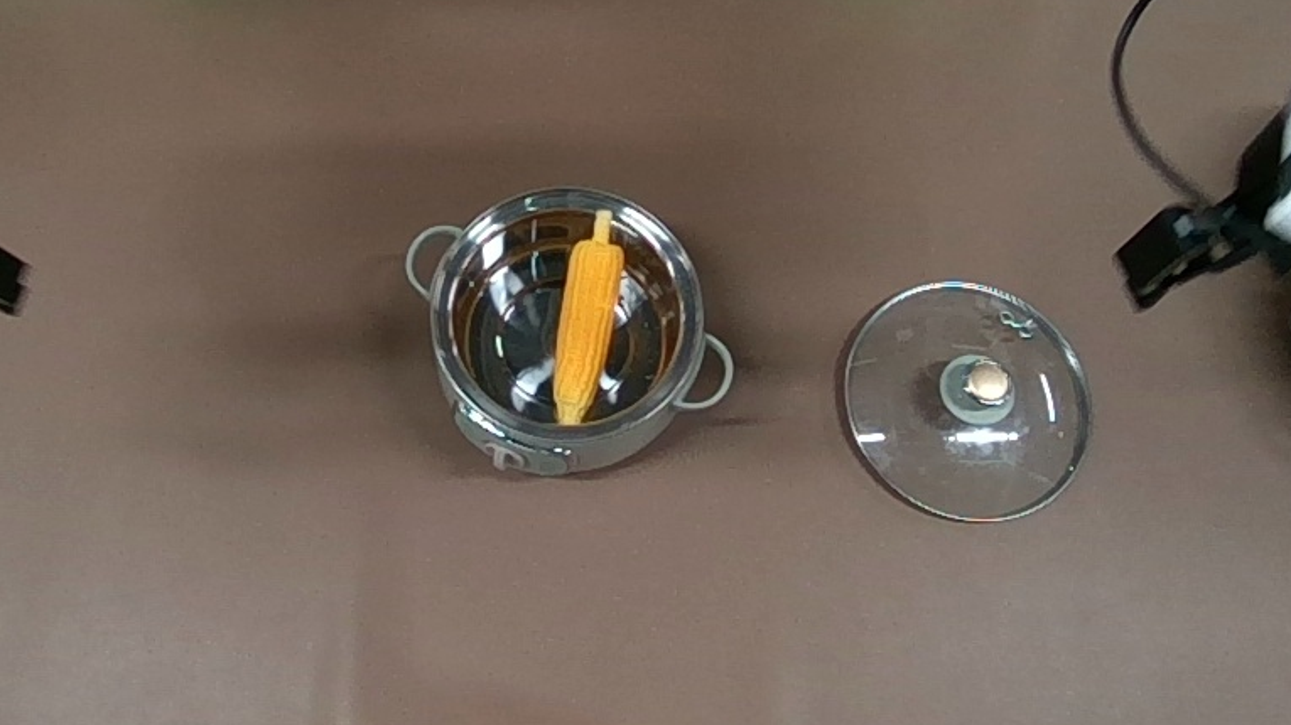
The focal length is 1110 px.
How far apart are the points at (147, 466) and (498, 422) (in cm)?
36.8
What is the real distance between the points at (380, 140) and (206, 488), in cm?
39.9
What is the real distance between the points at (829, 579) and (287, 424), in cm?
52.7
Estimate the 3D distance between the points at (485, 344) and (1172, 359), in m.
0.672
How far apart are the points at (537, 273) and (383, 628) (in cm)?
36.3
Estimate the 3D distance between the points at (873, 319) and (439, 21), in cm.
56.1
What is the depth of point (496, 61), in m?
1.213
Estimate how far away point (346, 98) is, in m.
1.205
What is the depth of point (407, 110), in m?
1.197
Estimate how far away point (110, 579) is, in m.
1.033
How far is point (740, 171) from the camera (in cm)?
116.8
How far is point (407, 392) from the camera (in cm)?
108.2
